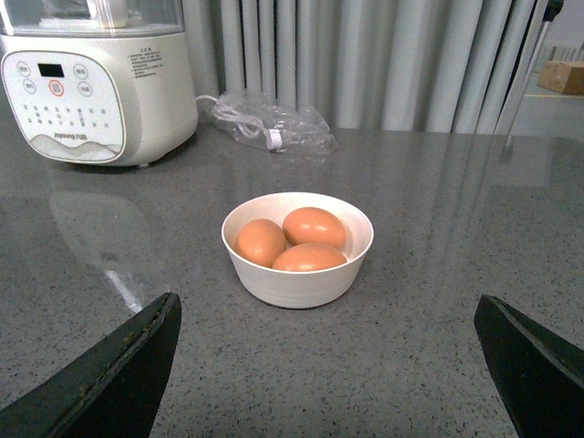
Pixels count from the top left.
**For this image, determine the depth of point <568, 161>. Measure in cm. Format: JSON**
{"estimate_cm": 55.4}

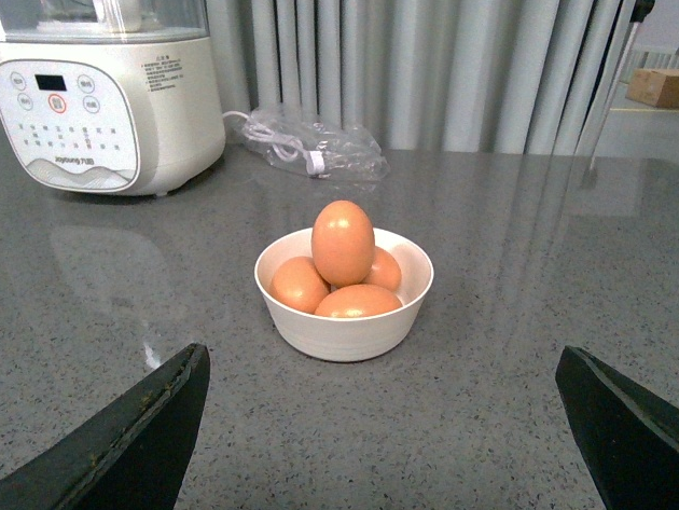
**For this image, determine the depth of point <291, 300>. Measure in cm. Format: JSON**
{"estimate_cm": 27.5}

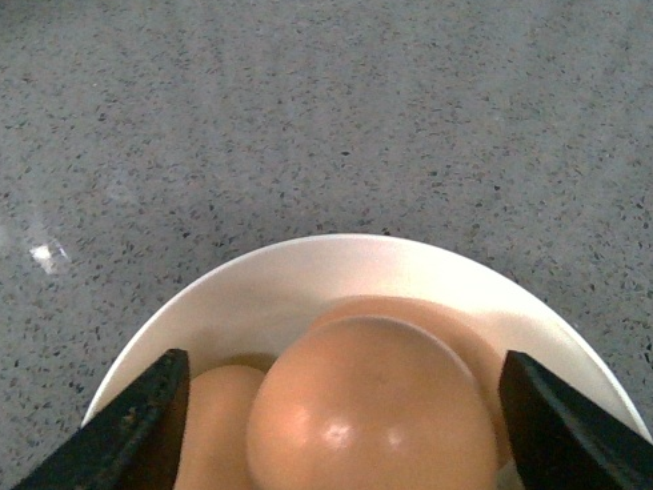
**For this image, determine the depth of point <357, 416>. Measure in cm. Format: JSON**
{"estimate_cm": 8.6}

